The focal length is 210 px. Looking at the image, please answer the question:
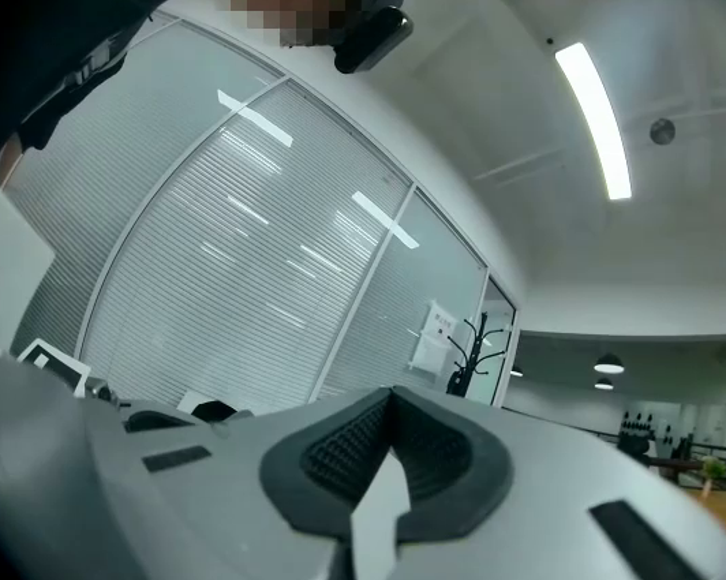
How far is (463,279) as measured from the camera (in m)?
1.538

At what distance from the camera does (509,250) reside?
1994mm

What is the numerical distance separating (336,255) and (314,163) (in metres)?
0.533

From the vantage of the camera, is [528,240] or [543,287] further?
[528,240]

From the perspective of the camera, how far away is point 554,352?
411.3cm

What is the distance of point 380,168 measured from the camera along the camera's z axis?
3.980 ft

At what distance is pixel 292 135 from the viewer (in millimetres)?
962

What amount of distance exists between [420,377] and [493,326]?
1122 millimetres

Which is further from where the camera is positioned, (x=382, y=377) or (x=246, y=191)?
(x=382, y=377)

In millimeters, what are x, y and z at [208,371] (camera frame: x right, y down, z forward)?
(-676, 349, 768)

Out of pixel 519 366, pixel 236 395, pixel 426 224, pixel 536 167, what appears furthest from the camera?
pixel 519 366

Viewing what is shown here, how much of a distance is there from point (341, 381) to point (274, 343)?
0.396 m

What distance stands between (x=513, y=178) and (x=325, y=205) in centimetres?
224.6

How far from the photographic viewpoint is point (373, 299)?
114.9cm

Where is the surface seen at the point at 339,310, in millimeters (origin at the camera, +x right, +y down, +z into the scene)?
(-123, 105, 1058)

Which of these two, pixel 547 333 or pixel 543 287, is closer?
pixel 547 333

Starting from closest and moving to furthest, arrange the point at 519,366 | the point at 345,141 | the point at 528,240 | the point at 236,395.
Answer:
the point at 236,395
the point at 345,141
the point at 528,240
the point at 519,366

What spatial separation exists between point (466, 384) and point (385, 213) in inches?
46.00

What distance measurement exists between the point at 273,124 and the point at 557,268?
10.601ft

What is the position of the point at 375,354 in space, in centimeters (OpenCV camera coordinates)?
(6.9, 36.5, 114.3)

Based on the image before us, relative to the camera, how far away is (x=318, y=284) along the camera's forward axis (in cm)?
102.1

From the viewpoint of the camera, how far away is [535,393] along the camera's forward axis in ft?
14.599

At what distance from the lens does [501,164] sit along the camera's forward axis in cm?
182.3
